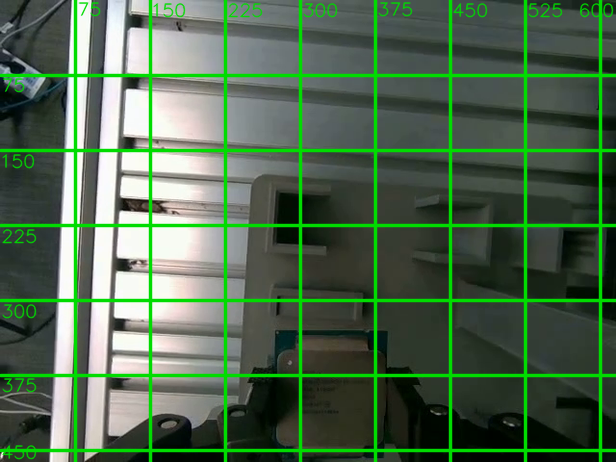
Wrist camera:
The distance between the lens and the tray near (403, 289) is 25.0 cm.
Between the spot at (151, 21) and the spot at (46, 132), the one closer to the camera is the spot at (151, 21).
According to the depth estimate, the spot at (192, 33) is 24.4 cm from the camera.
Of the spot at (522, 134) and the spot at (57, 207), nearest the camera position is the spot at (522, 134).
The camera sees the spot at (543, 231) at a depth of 22.6 cm.
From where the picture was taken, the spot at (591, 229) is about 21.7 cm away.
